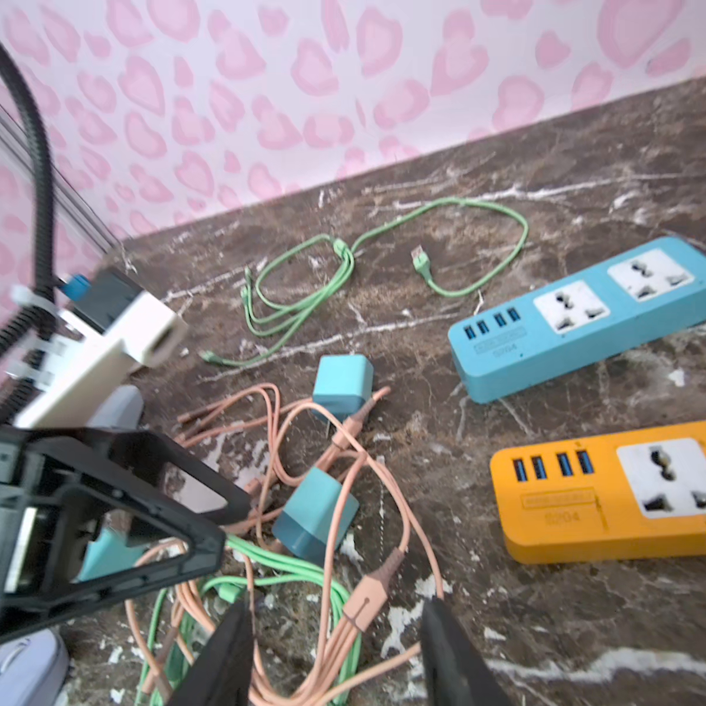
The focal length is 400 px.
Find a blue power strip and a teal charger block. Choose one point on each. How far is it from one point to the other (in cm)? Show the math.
Blue power strip: at (649, 292), depth ≈ 24.7 cm
Teal charger block: at (343, 383), depth ≈ 30.0 cm
Gap in the image plane ≈ 19.8 cm
Depth gap = 30.0 - 24.7 = 5.3 cm
Straight-line distance = √(gap in the image plane² + depth gap²) = √(19.8² + 5.3²) = 20.5 cm
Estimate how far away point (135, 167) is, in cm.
69.3
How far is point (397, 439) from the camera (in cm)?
28.9
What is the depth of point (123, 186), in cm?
73.2
